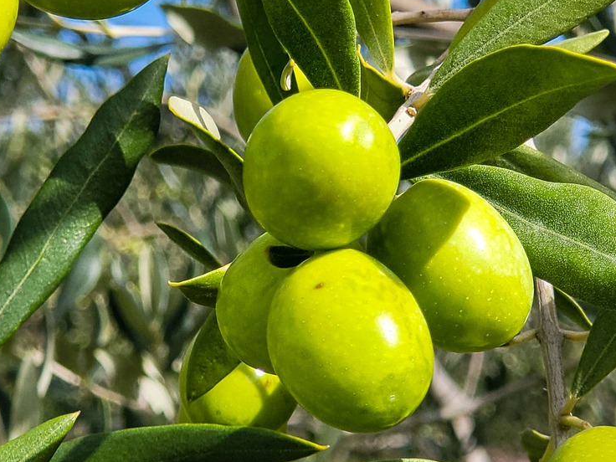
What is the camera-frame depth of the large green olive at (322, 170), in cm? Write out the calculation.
Edges: (320, 88), (320, 251)
Actual span across the line of sight ≈ 2.1 cm
Apparent span = 251 − 88 = 163 px
Focal length ≈ 1610 px
Depth = focal length × actual span / apparent span = 1610 × 2.1 / 163 = 20.7 cm
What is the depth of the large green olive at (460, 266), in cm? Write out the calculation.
Edges: (405, 190), (512, 339)
Actual span across the line of sight ≈ 2.4 cm
Apparent span = √((512 − 405)² + (339 − 190)²) = 183 px
Depth = focal length × actual span / apparent span = 1610 × 2.4 / 183 = 21.1 cm
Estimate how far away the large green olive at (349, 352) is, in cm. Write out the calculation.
Edges: (349, 248), (349, 431)
Actual span across the line of sight ≈ 2.3 cm
Apparent span = 431 − 248 = 183 px
Depth = focal length × actual span / apparent span = 1610 × 2.3 / 183 = 20.2 cm
